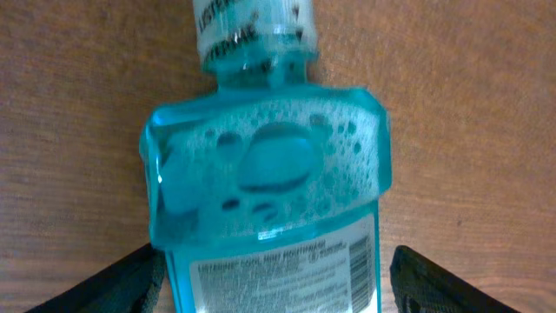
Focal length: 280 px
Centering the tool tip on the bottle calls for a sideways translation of 0.2 cm left.
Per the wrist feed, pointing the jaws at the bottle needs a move up.
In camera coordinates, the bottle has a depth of 6.4 cm.
